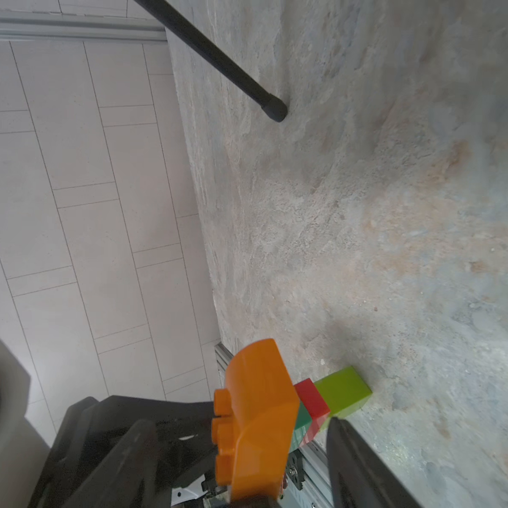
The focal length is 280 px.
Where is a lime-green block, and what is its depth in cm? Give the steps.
Pixel: (343, 388)
Opposite edges: (326, 402), (364, 381)
Size in pixels = √((364 − 326)² + (402 − 381)²) = 43 px
Actual size ≈ 4.5 cm
Distance = focal length × actual size / size in pixels = 280 × 4.5 / 43 = 29.3 cm
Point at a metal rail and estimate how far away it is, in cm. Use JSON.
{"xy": [117, 27], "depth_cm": 60.6}
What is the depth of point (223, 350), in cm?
78.4
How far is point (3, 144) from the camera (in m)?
0.59
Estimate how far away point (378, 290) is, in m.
0.25
